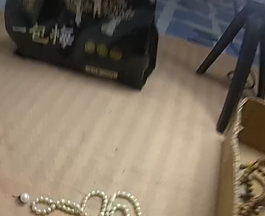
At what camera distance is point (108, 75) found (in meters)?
0.324

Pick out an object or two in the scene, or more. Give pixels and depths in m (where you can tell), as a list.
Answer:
- long pearl necklace (99, 212)
- black printed bag (82, 25): 0.305 m
- small tripod (246, 48): 0.267 m

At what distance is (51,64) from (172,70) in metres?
0.190

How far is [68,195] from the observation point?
0.194 meters

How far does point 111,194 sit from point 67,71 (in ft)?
0.672

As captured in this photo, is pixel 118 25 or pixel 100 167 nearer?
pixel 100 167

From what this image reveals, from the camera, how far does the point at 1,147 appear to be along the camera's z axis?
223 millimetres

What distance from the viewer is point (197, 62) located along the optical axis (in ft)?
1.375

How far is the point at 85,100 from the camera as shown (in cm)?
29.4

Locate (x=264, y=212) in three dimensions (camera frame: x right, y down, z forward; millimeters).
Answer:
(146, 96, 205)

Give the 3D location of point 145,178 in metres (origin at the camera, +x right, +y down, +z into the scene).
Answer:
(0.014, 0.066, 0.221)

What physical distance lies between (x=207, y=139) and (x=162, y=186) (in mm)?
94

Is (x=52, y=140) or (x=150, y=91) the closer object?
(x=52, y=140)

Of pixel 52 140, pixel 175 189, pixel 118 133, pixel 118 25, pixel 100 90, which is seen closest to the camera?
pixel 175 189

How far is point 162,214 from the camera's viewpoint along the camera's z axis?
0.640 feet

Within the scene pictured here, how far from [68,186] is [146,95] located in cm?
16.6

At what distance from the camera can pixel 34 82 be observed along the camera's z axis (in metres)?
0.311

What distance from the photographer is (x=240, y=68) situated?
27.8cm
